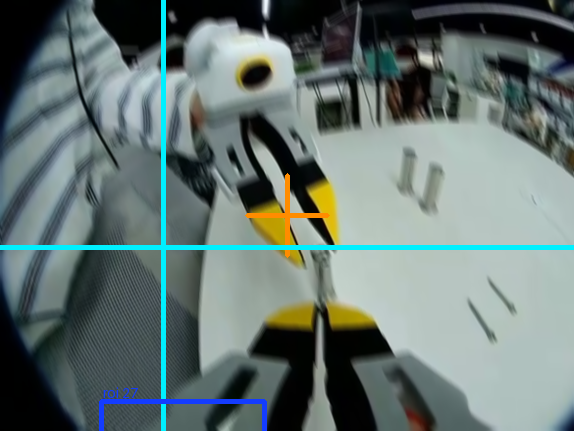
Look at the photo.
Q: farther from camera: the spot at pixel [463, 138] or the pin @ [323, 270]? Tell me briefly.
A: The spot at pixel [463, 138] is further.
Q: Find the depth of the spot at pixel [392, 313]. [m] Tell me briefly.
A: Roughly 0.154 m.
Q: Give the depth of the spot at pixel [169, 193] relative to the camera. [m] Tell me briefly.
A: Estimated at 0.290 m.
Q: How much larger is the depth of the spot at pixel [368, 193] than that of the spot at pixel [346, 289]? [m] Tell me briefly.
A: 0.110 m.
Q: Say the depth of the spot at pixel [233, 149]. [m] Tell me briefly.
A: Maybe 0.150 m.
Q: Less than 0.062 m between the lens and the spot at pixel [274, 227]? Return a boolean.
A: False
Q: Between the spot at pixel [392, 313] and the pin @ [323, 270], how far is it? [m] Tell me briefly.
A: Roughly 0.081 m.
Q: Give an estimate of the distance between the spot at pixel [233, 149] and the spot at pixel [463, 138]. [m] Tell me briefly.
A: Around 0.641 m.
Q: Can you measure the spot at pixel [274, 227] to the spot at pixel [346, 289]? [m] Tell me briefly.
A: It's about 0.104 m.
